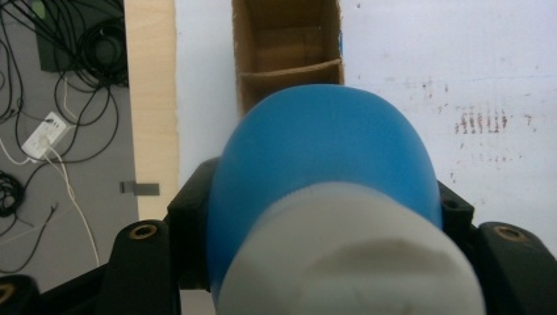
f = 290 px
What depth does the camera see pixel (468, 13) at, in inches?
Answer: 15.8 in.
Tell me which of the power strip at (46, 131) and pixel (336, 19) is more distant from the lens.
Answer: The power strip at (46, 131).
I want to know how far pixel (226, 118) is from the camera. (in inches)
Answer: 17.3 in.
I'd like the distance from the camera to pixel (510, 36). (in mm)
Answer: 399 mm.
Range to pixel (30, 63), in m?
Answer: 1.155 m.
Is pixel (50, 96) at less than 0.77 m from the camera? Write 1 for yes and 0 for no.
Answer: 0
